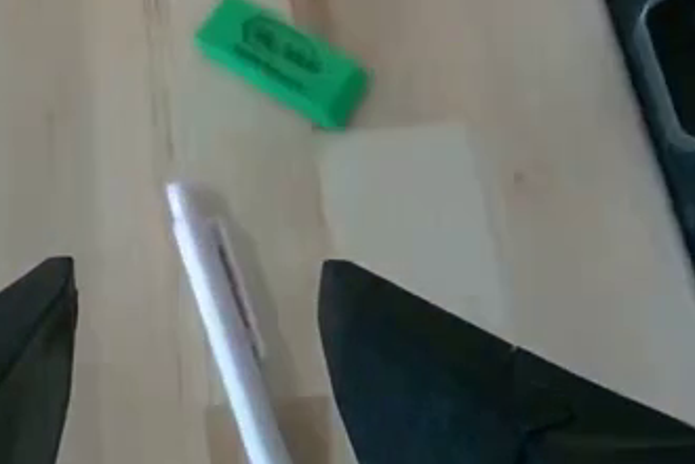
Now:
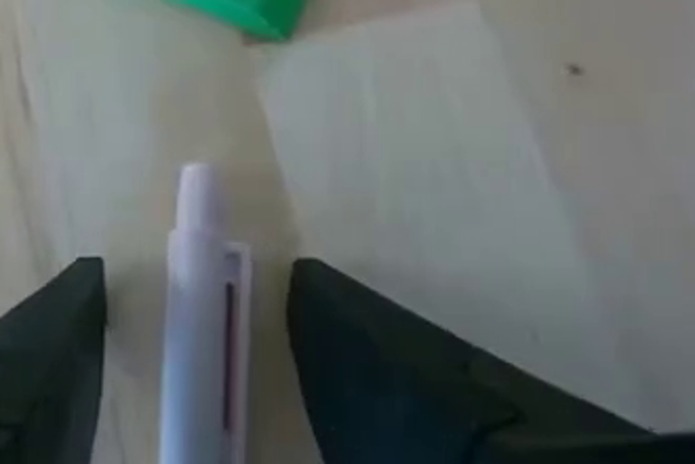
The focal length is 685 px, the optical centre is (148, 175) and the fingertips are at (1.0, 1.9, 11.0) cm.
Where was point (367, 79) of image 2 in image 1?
[387, 164]
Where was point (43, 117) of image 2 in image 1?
[181, 158]
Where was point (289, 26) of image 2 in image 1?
[345, 122]
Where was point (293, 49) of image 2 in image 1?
[345, 138]
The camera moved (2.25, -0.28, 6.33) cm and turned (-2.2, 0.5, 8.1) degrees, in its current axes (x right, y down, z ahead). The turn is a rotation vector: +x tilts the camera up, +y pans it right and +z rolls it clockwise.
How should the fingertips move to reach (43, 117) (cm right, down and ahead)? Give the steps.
Match in image 1: (181, 158)
Lens distortion: small
Without the rotation = (181, 158) rotated by (2.2, -0.5, -8.1) degrees = (170, 128)
Parallax in x = 170 - 43 = 127 px
Pixels from centre = 170 - 148 = 22 px
Depth = (focal length * move right - pixels from centre * move ahead) / parallax = (685 * 2.25 - 22 * 6.33) / 127 = (1541.25 - 139.26) / 127 = 1401.99 / 127 = 11.0 cm
Right of the camera = (x - centre x) * depth / focal length = (43 - 148) * 11.0 / 685 = -1.7 cm
Down from the camera = (y - centre y) * depth / focal length = (117 - 175) * 11.0 / 685 = -0.9 cm
Offset = (right, down, depth) - fingertips = (-1.7, -0.9, 11.0) - (1.0, 1.9, 11.0) = (-2.7, -2.8, 0.0) cm
If I closed now, would that point be between the fingertips? no
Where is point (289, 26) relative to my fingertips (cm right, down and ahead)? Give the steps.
Match in image 1: (345, 122)
Lens distortion: small
Without the rotation = (345, 122) rotated by (2.2, -0.5, -8.1) degrees = (328, 69)
Parallax in y = 69 - 26 = 43 px
Pixels from centre = 69 - 175 = -106 px
Depth = (focal length * move down - pixels from centre * move ahead) / parallax = (685 * (-0.28) - (-106) * 6.33) / 43 = (-191.8 - (-670.98)) / 43 = 479.18 / 43 = 11.1 cm
Right of the camera = (x - centre x) * depth / focal length = (289 - 148) * 11.1 / 685 = 2.3 cm
Down from the camera = (y - centre y) * depth / focal length = (26 - 175) * 11.1 / 685 = -2.4 cm
Offset = (right, down, depth) - fingertips = (2.3, -2.4, 11.1) - (1.0, 1.9, 11.0) = (1.3, -4.3, 0.1) cm
If I closed now, would that point be between the fingertips? no
